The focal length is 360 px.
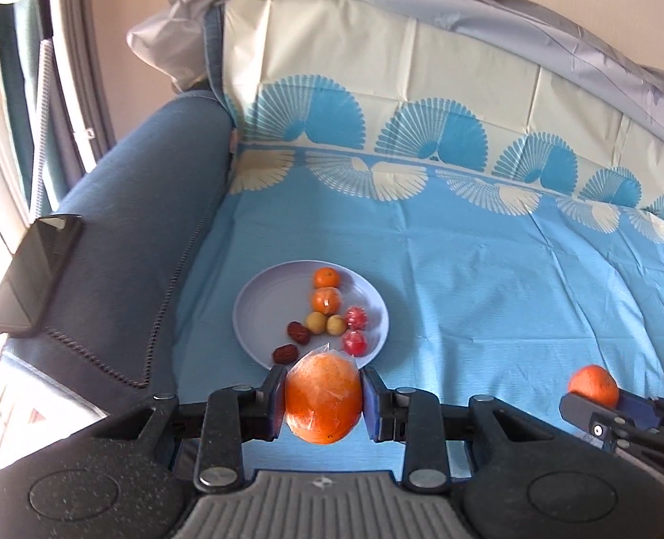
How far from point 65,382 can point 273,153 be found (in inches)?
25.26

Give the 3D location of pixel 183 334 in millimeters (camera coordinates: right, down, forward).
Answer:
(-193, 83, 429)

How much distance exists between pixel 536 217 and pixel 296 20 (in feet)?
2.251

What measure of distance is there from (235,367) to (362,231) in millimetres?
340

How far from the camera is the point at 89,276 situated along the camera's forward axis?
30.7 centimetres

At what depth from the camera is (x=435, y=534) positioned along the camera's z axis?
0.043 metres

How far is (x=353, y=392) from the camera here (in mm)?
128

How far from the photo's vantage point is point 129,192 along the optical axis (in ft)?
1.342

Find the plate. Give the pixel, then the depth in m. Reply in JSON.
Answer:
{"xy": [260, 302], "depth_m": 0.479}

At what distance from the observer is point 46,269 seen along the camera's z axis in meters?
0.278

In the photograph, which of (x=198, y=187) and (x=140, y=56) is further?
(x=140, y=56)

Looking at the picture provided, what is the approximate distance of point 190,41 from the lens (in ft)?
2.083

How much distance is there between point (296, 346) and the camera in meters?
0.442

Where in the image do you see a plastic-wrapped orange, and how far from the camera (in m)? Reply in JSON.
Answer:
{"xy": [322, 400], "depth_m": 0.124}

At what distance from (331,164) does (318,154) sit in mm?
40

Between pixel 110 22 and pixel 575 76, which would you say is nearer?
pixel 575 76

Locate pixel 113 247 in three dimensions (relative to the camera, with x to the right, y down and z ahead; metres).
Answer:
(-0.246, -0.027, 0.347)

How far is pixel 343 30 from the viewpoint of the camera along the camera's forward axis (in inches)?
24.84

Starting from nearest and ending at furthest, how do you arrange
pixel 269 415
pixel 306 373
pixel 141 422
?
1. pixel 141 422
2. pixel 269 415
3. pixel 306 373
